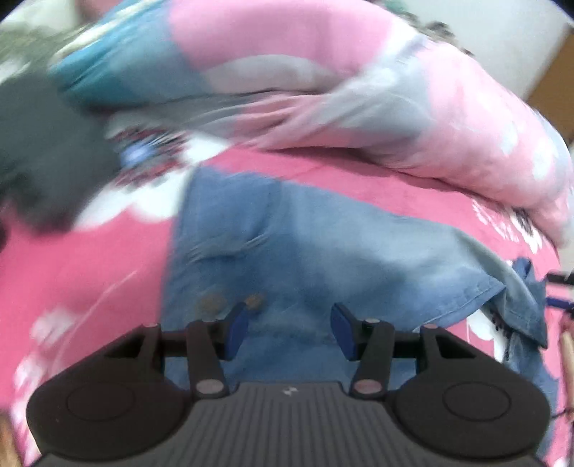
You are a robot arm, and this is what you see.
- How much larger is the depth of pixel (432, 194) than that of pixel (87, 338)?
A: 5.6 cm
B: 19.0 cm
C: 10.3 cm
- B: 19.0 cm
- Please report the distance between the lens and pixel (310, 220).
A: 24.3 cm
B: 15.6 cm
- A: 24.3 cm
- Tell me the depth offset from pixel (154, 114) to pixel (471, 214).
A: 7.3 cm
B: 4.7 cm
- A: 7.3 cm
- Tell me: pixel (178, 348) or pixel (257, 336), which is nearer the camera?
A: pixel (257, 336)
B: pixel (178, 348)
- B: pixel (178, 348)
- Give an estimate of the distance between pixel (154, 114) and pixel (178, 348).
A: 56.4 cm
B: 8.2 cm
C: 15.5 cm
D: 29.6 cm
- D: 29.6 cm
